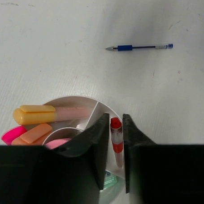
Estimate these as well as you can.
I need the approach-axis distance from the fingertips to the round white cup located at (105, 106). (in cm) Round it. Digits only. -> 6
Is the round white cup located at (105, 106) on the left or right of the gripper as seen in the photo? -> left
